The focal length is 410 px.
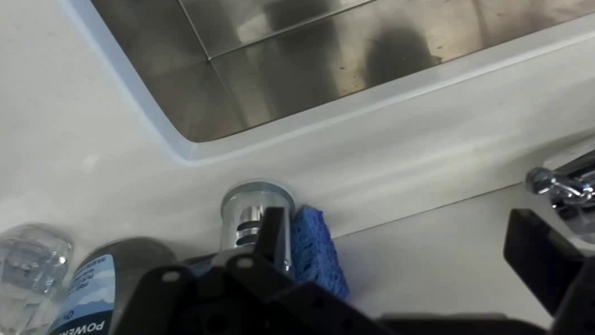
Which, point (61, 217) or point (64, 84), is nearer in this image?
point (64, 84)

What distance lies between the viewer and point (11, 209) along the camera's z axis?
9.71 inches

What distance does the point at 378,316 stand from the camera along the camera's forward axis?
0.756 ft

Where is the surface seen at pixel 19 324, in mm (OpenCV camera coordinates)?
(-159, 90, 243)

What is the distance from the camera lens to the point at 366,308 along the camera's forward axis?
0.776 feet

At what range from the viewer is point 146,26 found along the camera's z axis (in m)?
0.277

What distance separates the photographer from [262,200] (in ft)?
0.775

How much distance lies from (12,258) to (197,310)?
0.664ft

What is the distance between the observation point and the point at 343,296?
0.691ft

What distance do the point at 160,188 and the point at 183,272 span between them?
0.476 feet

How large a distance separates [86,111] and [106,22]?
44 millimetres

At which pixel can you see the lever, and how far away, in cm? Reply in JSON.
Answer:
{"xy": [563, 187], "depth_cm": 18.9}

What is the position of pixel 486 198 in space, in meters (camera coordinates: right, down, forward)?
(0.123, 0.020, 0.264)

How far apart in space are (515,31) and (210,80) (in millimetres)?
223

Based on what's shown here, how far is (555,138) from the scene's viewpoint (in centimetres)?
24.3

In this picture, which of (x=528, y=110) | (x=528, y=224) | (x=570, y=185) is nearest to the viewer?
(x=528, y=224)

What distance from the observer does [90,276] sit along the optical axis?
247 mm

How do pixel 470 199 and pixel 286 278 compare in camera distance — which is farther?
pixel 470 199
